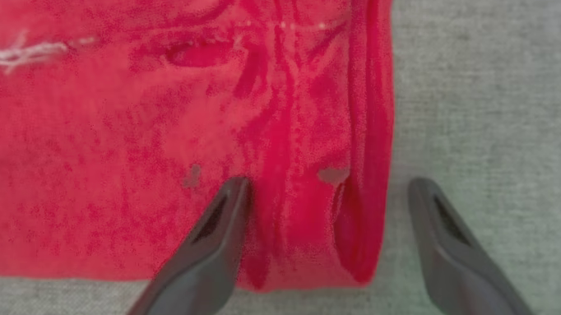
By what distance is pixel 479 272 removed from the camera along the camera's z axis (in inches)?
2.90

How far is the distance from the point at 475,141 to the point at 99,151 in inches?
3.70

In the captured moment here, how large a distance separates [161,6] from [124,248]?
0.060 m

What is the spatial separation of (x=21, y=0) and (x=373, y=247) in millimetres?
107

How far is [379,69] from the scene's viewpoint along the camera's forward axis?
0.323ft

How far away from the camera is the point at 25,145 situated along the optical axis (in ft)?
0.345

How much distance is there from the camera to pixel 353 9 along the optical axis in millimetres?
100

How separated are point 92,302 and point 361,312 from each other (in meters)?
0.067

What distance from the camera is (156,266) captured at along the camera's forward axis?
10.1cm

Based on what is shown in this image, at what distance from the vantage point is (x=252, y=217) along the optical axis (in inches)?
3.88

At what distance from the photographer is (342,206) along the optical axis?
97 mm

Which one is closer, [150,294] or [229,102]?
[150,294]

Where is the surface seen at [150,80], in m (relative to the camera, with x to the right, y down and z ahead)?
(-0.031, -0.019, 0.102)

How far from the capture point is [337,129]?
9.5cm

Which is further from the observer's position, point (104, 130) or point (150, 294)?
point (104, 130)

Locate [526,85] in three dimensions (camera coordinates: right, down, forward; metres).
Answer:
(0.063, -0.019, 0.098)

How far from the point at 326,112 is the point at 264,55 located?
0.069ft

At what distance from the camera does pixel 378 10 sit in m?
0.100

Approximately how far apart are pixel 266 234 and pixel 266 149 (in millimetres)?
21

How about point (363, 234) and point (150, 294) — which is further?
point (363, 234)

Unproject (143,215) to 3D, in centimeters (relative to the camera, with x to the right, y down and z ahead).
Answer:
(-3.3, 1.4, 10.2)
